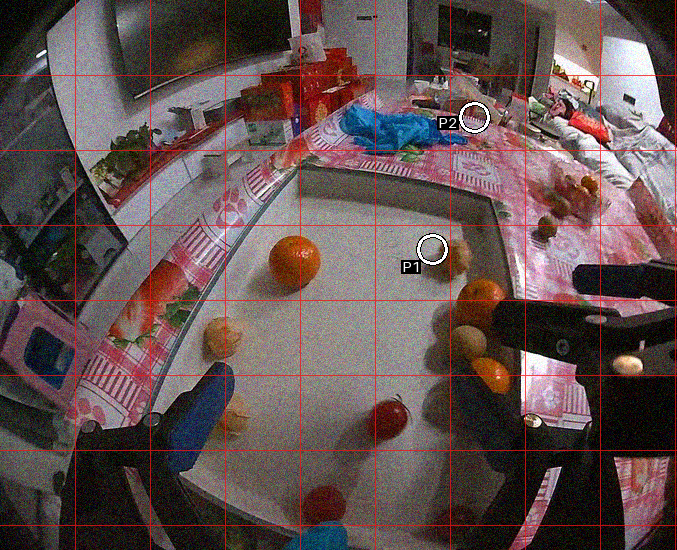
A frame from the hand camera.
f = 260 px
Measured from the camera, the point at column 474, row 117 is 24 inches away.
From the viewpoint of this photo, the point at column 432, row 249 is 9 inches away.
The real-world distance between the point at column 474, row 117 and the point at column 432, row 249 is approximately 28 inches.
